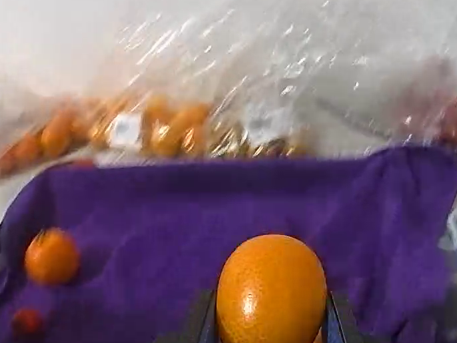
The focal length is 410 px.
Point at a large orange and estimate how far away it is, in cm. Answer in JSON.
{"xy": [270, 304], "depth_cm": 10.2}
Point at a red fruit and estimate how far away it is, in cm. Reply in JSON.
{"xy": [27, 321], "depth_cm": 23.3}
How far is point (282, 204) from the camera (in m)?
0.326
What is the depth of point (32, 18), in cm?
46.1
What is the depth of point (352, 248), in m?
0.281
